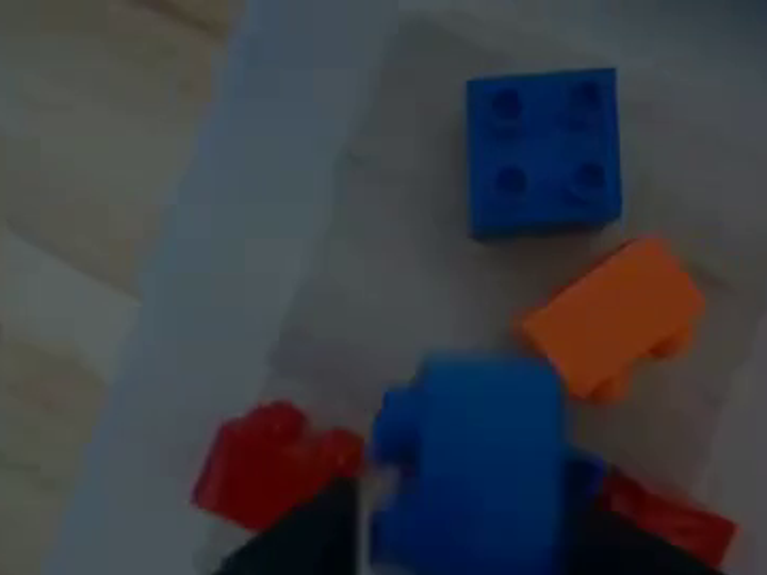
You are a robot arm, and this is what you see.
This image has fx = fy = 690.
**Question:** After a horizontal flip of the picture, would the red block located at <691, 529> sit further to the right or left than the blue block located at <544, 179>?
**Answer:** Left.

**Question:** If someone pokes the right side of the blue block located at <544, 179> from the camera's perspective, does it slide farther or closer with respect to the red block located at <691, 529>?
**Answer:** Farther.

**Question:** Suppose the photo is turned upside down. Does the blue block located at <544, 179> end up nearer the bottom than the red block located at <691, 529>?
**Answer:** Yes.

